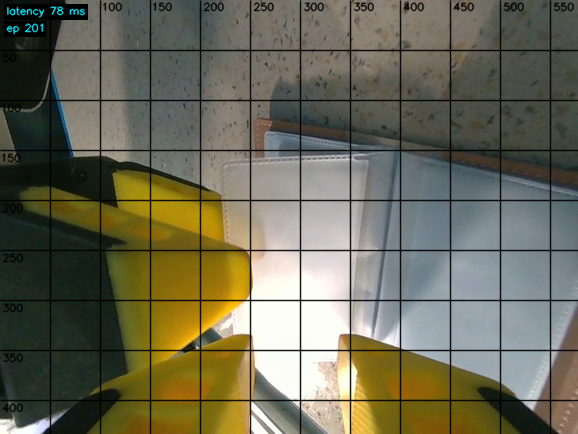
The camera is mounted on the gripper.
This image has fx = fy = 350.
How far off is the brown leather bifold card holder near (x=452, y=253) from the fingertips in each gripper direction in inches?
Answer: 2.1 in to the right, then 0.4 in up, then 1.4 in forward
